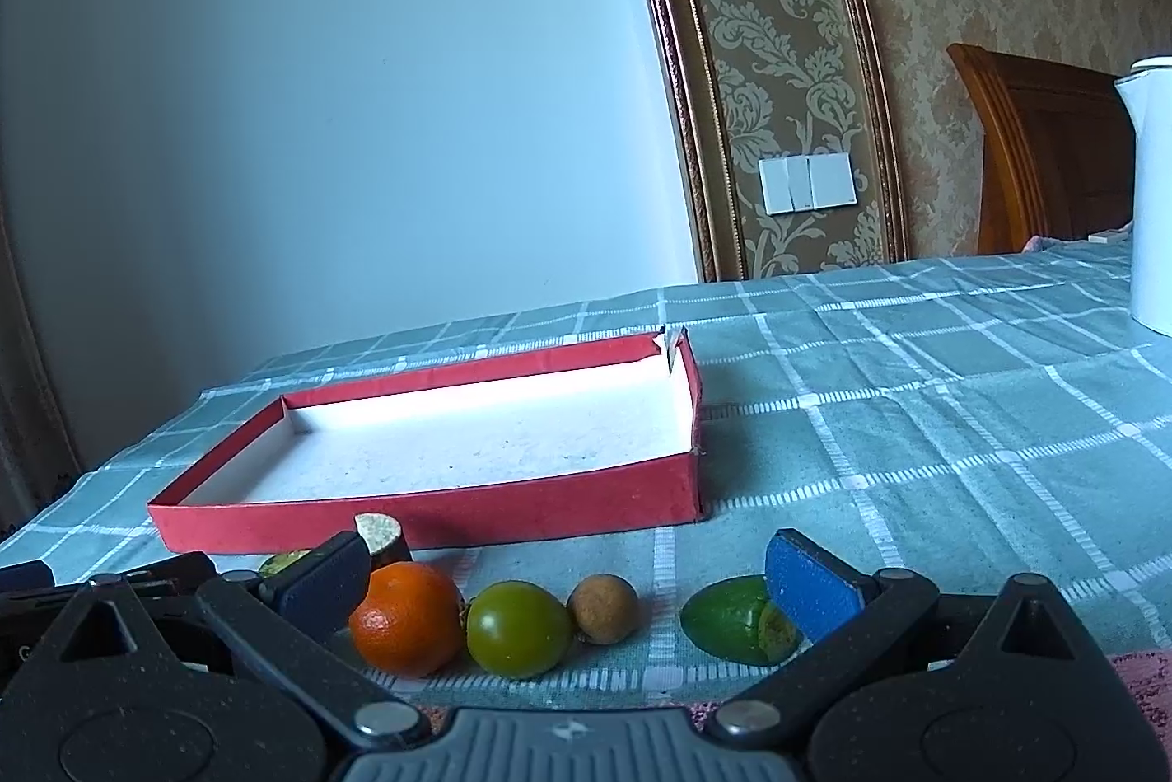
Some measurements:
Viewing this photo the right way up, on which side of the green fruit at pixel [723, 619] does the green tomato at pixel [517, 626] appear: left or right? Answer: Left
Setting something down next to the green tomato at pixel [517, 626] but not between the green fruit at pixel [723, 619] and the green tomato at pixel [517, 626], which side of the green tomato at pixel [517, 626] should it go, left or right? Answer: Left
